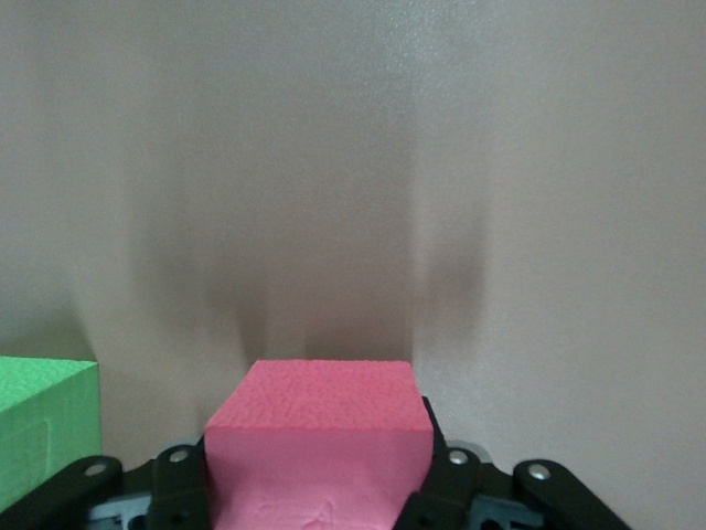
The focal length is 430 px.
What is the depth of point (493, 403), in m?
0.179
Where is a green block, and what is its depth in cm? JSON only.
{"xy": [50, 400], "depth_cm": 16.0}
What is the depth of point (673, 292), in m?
0.170
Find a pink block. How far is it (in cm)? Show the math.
Location: (320, 444)
Opposite edges: (205, 444), (431, 444)
Apparent size = 431 - 205 = 226 px
True size ≈ 5.9 cm
Depth = focal length * true size / apparent size = 430 * 5.9 / 226 = 11.2 cm
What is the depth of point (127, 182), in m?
0.175
